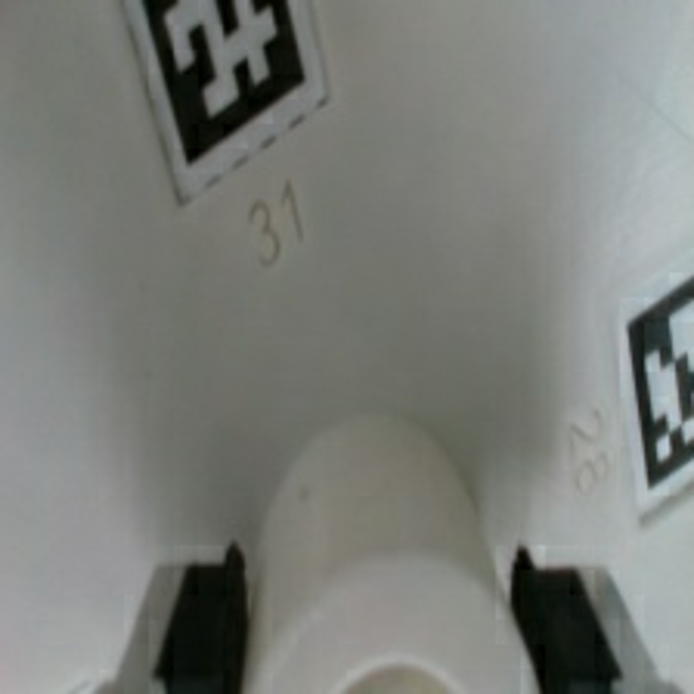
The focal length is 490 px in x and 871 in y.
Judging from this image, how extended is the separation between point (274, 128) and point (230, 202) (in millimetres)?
15

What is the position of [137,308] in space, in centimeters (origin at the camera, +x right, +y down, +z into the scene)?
(-4.1, -0.4, 9.4)

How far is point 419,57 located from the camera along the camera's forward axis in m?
0.092

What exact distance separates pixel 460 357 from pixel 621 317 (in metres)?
0.035

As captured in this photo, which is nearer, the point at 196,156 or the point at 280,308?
the point at 280,308

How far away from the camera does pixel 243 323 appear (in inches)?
3.79

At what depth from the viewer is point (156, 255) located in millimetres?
93

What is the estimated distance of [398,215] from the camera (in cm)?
9.6

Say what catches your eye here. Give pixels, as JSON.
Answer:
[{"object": "rounded central hub", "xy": [373, 543]}]

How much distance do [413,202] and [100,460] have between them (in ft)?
0.224

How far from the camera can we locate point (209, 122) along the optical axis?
0.117m

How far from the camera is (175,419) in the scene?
0.098 meters

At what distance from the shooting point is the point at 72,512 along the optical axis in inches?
3.88

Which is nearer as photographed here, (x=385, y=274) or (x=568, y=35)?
(x=385, y=274)

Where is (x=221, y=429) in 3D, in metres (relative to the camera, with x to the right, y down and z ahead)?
(-0.026, 0.010, 0.099)

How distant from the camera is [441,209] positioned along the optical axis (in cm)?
9.6

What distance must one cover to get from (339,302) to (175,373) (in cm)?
3.3
